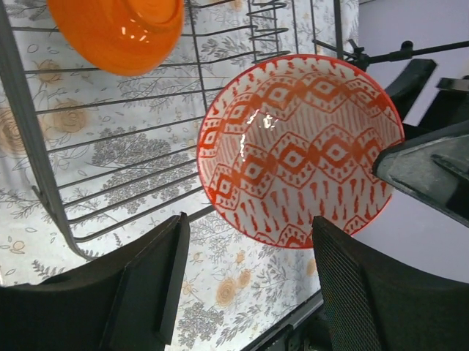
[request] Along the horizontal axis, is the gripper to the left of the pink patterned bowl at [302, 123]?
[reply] yep
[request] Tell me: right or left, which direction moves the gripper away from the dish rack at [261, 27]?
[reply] left
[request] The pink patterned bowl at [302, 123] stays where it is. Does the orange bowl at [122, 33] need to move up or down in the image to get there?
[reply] down
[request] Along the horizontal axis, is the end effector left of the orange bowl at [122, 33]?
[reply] nope
